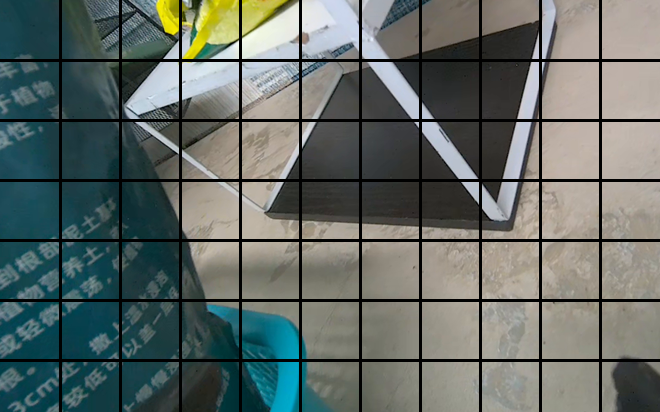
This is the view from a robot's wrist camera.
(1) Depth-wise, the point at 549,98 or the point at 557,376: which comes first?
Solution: the point at 557,376
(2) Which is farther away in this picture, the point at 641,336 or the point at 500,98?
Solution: the point at 500,98
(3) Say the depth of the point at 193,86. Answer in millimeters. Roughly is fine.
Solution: around 305 mm
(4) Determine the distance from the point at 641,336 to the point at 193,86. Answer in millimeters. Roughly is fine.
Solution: around 309 mm
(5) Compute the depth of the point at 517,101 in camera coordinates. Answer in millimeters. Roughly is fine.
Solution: around 311 mm
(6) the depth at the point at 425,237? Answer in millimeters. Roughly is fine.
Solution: around 324 mm
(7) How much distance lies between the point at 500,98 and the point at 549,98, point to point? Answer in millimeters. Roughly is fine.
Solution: around 41 mm
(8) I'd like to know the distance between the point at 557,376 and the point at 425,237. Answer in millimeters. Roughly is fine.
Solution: around 136 mm
